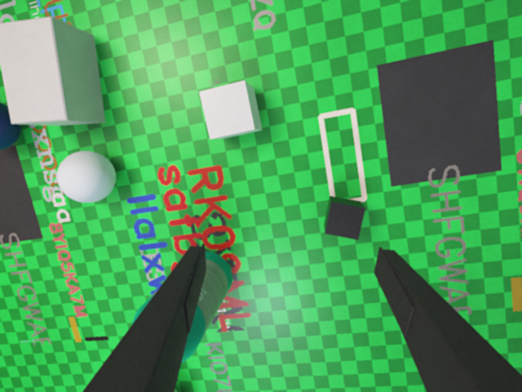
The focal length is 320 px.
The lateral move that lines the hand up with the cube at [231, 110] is 3 centimeters left.
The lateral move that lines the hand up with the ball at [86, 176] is 14 centimeters left.
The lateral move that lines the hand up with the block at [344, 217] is 4 centimeters right.
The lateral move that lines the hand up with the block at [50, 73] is 15 centimeters left.
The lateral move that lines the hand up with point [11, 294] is 25 centimeters left.
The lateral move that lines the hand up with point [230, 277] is 4 centimeters left.
